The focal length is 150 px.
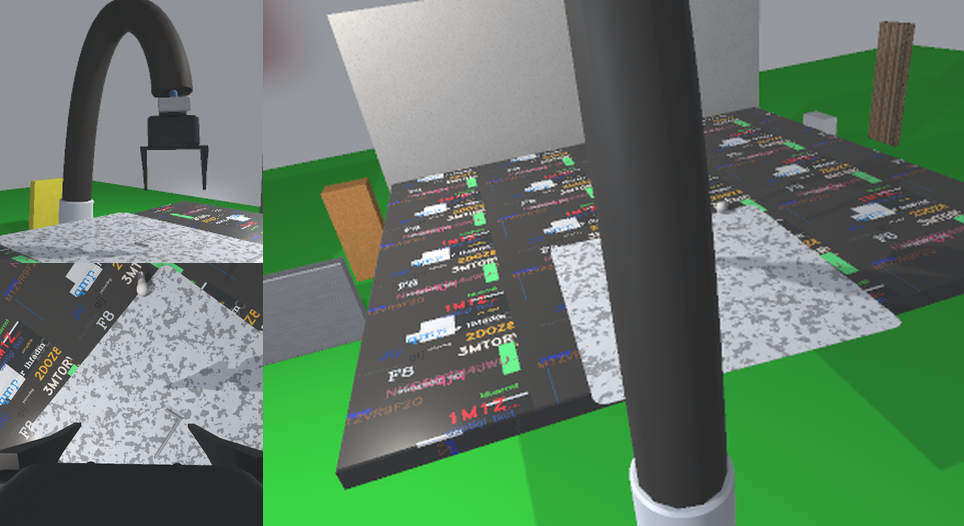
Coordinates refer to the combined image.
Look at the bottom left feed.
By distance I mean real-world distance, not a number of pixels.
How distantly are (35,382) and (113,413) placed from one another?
14.9cm

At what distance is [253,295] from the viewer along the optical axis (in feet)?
0.771

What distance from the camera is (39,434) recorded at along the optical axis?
0.256 m

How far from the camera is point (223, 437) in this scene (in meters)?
0.233

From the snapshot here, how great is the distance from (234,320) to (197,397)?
0.443 ft

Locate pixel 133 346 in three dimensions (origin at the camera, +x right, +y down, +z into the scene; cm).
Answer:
(0.3, -8.2, 24.7)

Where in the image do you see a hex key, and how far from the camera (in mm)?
(170, 432), 236 mm

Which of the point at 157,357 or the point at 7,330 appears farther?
the point at 7,330

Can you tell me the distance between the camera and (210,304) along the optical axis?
239mm

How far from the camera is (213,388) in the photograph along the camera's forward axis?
0.236m

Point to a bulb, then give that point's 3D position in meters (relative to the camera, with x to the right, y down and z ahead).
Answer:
(142, 284), at (0.016, -0.171, 0.229)

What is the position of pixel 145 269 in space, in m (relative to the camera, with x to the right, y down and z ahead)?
(0.023, -0.212, 0.249)

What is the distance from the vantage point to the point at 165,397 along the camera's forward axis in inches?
9.49

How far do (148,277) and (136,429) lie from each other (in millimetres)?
257

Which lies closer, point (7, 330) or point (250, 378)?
point (250, 378)

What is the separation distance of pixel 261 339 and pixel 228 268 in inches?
4.98

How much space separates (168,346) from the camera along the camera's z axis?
0.243 metres

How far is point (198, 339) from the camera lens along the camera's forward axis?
23.9cm

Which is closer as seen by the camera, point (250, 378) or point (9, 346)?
point (250, 378)
